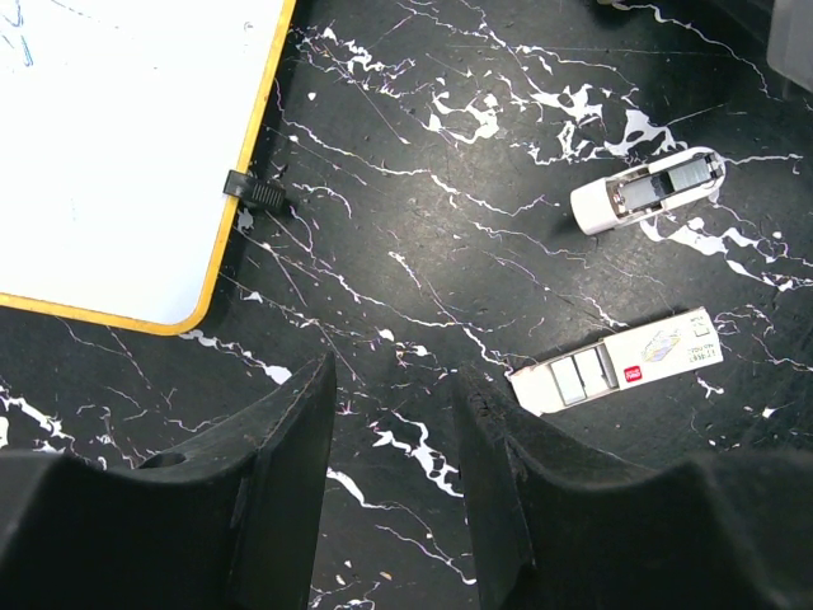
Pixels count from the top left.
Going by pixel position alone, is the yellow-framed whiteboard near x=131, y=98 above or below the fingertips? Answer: above
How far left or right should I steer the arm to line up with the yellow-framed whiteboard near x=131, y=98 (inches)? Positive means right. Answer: -5.0
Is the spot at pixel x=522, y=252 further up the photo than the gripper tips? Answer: yes
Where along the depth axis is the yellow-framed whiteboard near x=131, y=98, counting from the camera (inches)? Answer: 9.4
